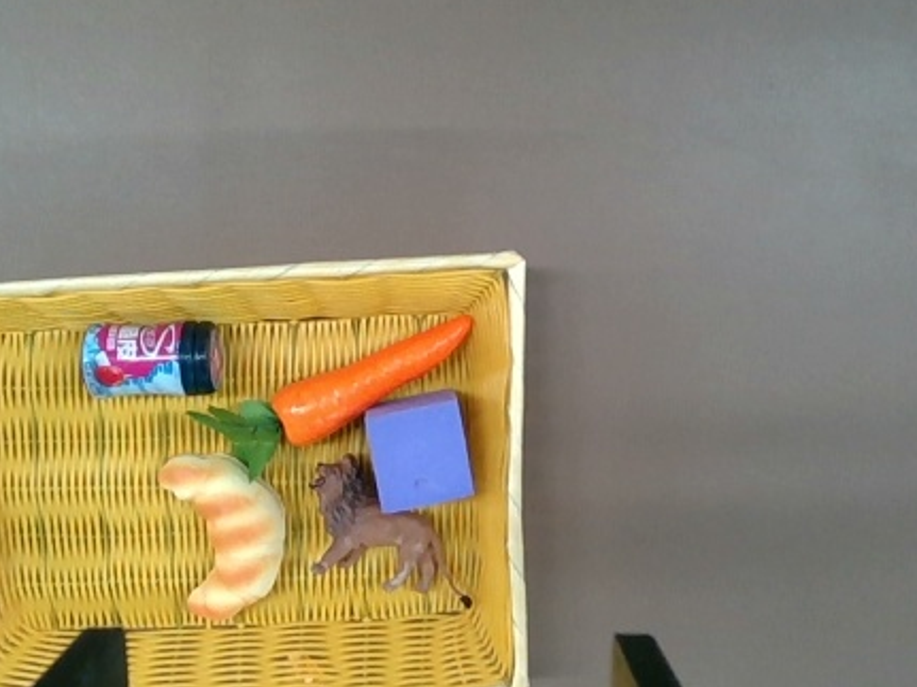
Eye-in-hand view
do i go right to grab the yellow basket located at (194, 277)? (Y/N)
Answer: N
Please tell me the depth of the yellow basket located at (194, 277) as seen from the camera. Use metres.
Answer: 0.487 meters
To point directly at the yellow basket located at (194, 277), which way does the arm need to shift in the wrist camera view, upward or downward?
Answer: up
